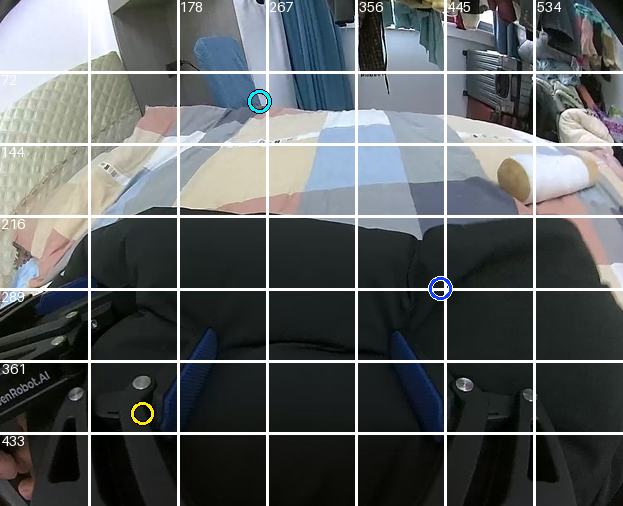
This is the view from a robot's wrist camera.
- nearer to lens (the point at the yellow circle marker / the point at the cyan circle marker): the point at the yellow circle marker
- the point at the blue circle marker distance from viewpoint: 0.111 m
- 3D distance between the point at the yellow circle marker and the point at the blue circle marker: 0.127 m
